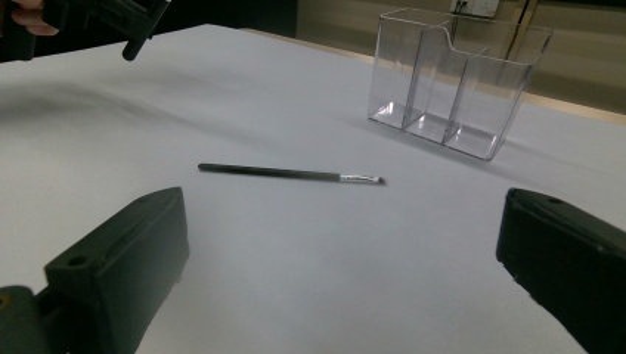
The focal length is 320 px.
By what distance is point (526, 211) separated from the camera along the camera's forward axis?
74mm

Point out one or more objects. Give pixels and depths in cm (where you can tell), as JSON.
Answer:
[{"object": "clear organizer", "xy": [462, 81]}, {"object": "thin brush", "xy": [288, 174], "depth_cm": 25.7}]

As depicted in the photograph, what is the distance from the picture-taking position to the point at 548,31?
0.844 feet

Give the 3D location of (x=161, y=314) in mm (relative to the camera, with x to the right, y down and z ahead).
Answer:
(-77, 71, 163)

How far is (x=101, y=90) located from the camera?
0.384 metres

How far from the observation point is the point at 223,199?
234 millimetres

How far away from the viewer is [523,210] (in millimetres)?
75

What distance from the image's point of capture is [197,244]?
0.201m

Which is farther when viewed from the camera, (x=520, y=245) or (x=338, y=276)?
(x=338, y=276)

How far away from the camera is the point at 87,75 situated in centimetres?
41.9

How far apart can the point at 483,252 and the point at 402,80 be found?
168 millimetres

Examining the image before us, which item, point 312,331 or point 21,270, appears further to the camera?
point 21,270

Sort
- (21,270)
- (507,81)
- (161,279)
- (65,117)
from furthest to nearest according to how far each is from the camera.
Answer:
(65,117) → (507,81) → (21,270) → (161,279)

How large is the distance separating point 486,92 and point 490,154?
0.055 meters

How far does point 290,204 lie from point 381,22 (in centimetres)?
18.1

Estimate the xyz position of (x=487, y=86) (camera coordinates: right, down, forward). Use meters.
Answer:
(0.137, -0.070, 0.249)

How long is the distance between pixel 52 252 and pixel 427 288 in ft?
0.728

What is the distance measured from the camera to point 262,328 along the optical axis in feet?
0.520
